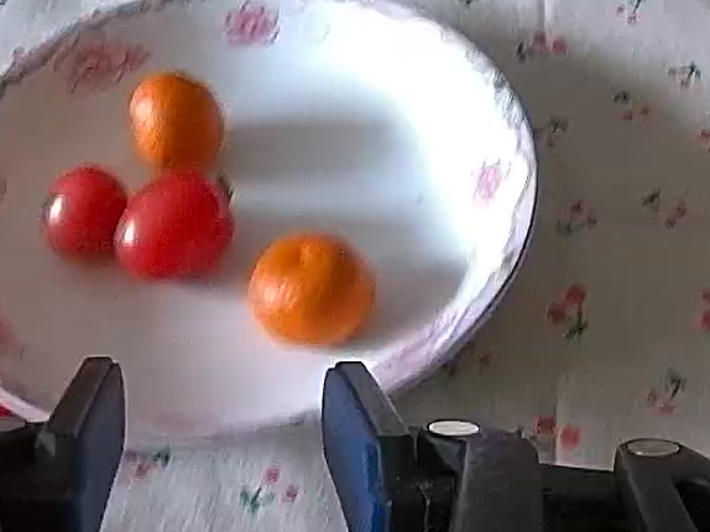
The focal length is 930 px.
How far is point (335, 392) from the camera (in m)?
0.127
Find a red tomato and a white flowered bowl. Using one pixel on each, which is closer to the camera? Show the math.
Red tomato: at (175, 228), depth ≈ 26.1 cm
White flowered bowl: at (374, 128), depth ≈ 30.3 cm
Comparison: 26.1 < 30.3
Closer to the camera: red tomato
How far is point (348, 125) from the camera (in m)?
0.307
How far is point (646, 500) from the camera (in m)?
0.076
